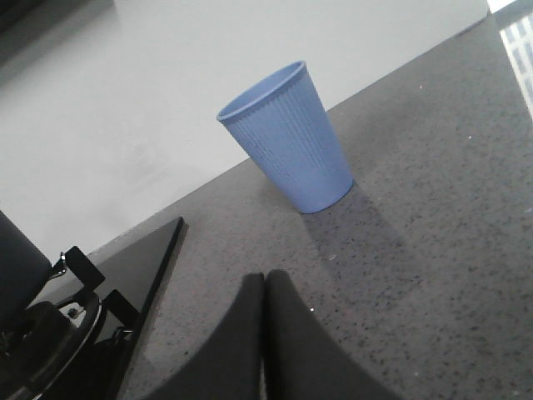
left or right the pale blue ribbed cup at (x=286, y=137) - right
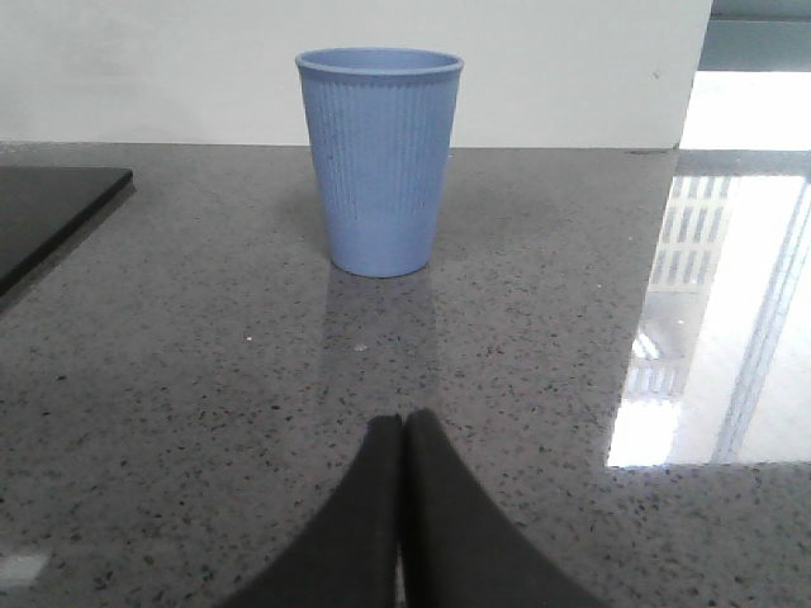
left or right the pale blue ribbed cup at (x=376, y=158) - left
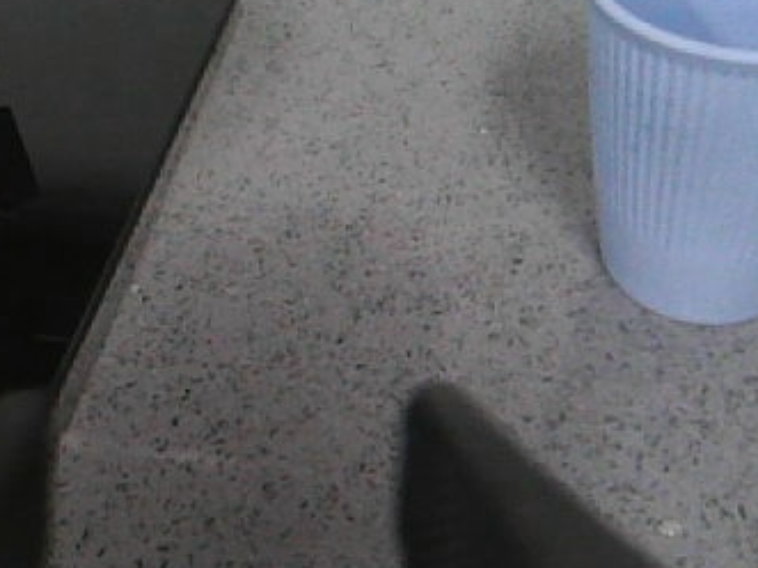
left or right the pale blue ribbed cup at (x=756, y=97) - right
